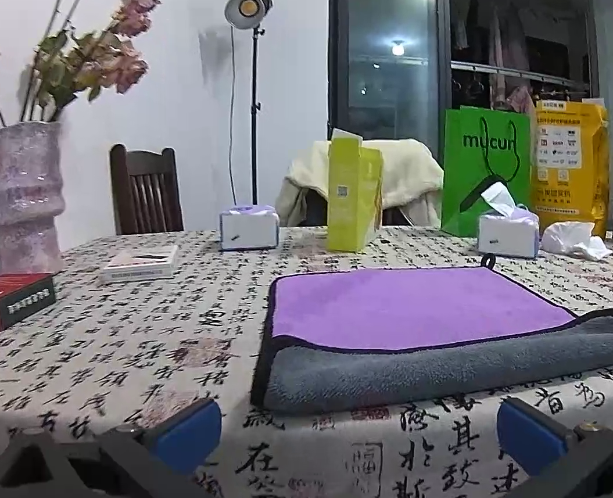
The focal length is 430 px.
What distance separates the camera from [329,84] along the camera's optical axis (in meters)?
2.189

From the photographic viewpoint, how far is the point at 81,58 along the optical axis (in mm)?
595

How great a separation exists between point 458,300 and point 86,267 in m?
0.564

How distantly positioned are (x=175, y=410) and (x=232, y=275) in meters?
0.329

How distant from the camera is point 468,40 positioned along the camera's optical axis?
3.150m

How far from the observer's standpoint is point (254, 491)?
220 millimetres

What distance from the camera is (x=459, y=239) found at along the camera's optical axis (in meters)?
0.799

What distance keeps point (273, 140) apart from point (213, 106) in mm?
356

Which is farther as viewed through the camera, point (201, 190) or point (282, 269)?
point (201, 190)

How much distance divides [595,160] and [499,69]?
2731 mm

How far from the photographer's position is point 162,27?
1343mm

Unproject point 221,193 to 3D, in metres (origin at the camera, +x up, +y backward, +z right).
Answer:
(0.269, -2.064, -0.414)

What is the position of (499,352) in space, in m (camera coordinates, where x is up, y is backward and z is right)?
(-0.064, -0.249, 0.121)

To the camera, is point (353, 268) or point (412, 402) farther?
point (353, 268)

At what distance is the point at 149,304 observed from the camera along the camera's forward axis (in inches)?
17.35

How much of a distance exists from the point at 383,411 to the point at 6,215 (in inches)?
23.20

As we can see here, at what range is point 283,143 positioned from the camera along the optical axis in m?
2.161

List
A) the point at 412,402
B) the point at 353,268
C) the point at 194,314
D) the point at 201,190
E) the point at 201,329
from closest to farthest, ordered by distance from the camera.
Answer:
the point at 412,402 → the point at 201,329 → the point at 194,314 → the point at 353,268 → the point at 201,190

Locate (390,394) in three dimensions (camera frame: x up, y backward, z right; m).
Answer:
(-0.082, -0.232, 0.046)

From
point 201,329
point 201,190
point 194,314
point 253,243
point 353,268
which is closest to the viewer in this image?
point 201,329

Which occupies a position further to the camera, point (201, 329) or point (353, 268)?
point (353, 268)

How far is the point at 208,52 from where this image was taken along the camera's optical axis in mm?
1921

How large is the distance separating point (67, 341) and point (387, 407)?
281 mm
